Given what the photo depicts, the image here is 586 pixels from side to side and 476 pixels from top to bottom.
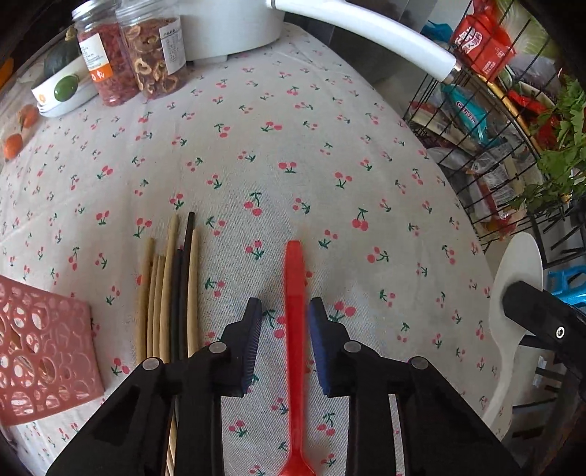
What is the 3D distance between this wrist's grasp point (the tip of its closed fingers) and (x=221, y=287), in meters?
0.040

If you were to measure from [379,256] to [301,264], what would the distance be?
5.7 cm

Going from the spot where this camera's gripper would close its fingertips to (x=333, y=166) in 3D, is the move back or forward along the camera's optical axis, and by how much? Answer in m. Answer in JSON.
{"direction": "forward", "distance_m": 0.036}

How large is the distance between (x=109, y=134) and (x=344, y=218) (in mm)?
233

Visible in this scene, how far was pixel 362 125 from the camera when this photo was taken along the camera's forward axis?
189mm

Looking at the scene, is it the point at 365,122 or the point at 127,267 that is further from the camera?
the point at 365,122

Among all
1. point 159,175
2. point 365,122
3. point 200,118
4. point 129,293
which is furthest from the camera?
point 365,122

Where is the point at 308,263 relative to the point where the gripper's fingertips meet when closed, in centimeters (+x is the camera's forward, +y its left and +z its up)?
(1.0, -1.4, 2.5)

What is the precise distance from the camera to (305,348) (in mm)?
123

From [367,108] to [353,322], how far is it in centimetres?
21.6

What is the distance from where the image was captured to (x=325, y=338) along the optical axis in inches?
3.46

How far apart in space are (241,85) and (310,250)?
18.6 centimetres

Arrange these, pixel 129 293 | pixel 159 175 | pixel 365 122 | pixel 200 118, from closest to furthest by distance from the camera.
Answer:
pixel 129 293 < pixel 159 175 < pixel 200 118 < pixel 365 122

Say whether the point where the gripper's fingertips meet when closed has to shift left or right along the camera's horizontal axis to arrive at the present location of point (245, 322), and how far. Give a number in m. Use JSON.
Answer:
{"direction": "left", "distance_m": 0.019}

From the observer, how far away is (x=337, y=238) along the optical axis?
14.8 centimetres

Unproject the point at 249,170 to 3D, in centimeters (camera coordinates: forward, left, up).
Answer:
(15.6, 2.7, 5.6)

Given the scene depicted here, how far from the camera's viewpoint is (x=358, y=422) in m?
0.046

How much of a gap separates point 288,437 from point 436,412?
0.326ft

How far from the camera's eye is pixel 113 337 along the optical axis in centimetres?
10.6

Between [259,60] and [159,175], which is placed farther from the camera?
[259,60]

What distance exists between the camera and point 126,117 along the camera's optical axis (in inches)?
6.19

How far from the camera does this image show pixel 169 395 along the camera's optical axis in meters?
0.062

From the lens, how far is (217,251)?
135 millimetres

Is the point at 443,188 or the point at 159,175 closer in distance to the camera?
the point at 159,175

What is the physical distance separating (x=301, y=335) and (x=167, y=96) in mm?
251

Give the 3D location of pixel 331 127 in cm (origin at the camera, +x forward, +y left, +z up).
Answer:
(18.2, -4.1, 10.9)

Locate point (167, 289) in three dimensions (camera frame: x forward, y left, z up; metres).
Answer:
(0.119, 0.071, -0.025)
